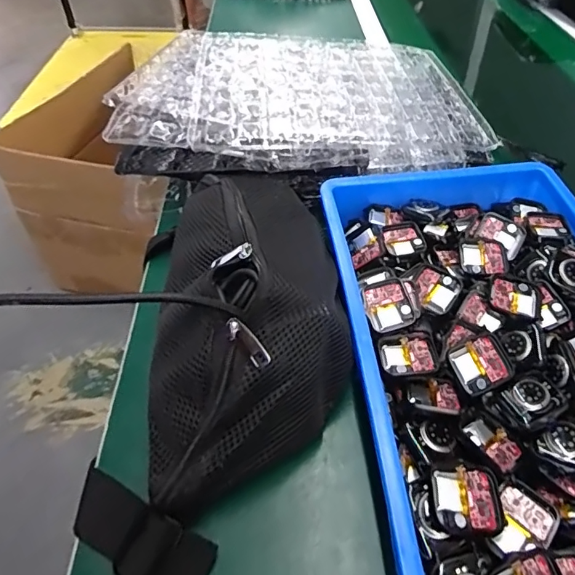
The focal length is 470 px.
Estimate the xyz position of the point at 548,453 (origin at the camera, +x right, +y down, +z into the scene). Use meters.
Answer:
(0.168, 0.105, 0.304)

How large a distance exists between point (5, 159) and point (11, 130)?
0.285 feet

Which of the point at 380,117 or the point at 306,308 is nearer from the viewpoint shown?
the point at 306,308

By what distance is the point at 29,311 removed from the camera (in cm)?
136.8

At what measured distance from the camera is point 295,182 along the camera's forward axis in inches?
19.85

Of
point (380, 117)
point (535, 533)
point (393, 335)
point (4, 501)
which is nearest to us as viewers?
point (535, 533)

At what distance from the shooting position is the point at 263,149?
1.581 ft

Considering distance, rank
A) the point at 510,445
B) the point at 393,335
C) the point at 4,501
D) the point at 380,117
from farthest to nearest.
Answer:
the point at 4,501, the point at 380,117, the point at 393,335, the point at 510,445

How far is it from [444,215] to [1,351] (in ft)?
3.978

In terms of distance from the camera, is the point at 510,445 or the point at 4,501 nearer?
the point at 510,445

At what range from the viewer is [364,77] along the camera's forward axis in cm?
51.1

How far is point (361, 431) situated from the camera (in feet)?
1.213

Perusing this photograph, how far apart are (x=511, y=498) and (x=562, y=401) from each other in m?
0.071

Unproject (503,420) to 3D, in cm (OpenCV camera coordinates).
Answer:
(15.0, 9.0, 32.8)

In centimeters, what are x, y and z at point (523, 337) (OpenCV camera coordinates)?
(18.1, 3.8, 35.1)

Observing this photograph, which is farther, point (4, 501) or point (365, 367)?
point (4, 501)

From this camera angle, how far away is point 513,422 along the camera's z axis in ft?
1.041

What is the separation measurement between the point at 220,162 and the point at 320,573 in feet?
1.198

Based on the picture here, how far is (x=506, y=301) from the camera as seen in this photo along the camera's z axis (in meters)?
0.368

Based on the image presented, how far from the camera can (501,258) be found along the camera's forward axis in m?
0.401

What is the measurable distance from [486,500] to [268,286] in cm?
18.4

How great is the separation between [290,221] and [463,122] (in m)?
0.223

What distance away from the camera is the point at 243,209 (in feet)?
1.224
